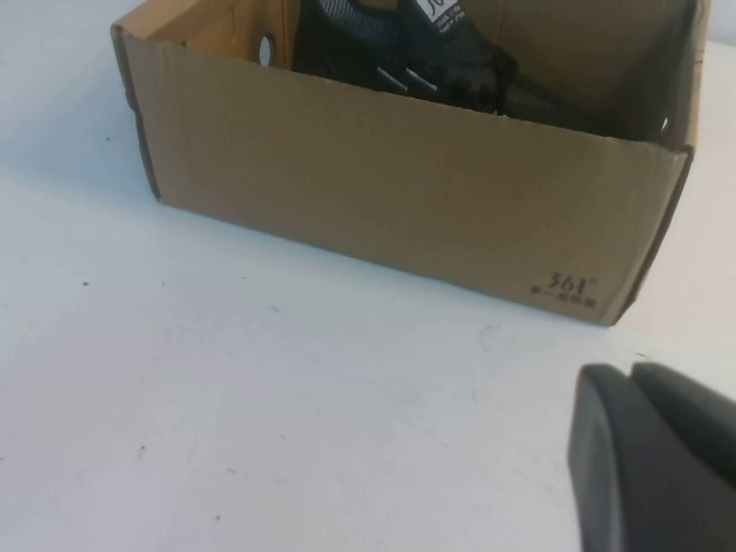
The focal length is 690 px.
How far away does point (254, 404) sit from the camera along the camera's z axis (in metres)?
0.36

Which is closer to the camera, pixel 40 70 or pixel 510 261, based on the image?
pixel 510 261

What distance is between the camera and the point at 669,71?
1.537ft

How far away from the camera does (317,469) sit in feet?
1.11

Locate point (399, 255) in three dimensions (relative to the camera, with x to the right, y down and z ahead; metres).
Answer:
(0.026, -0.017, 0.428)

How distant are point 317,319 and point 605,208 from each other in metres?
0.17

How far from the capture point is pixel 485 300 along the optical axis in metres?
0.42

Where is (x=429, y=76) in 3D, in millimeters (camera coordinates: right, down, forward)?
(49, -143, 477)

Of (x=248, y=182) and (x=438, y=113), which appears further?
(x=248, y=182)

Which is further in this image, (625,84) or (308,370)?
(625,84)

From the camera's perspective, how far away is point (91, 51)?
0.64 m

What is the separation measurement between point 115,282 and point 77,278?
0.077 ft

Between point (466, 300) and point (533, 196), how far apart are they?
0.09 metres

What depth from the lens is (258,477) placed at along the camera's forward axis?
0.33m

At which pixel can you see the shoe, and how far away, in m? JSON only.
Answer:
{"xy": [414, 52], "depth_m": 0.479}

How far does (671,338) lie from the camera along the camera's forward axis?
1.317 feet

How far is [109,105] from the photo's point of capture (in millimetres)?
573

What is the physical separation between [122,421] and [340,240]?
0.548ft
